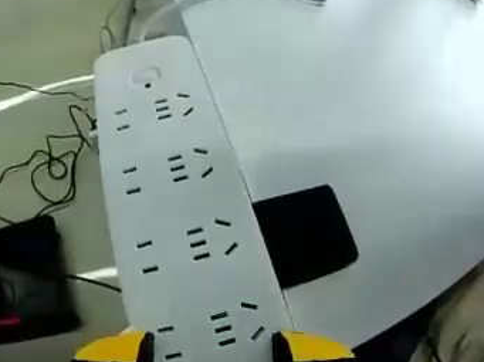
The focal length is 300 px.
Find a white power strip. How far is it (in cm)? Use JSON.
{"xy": [195, 269], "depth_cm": 13.7}
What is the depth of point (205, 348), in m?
0.122
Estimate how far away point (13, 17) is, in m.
1.420
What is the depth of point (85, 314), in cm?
81.0
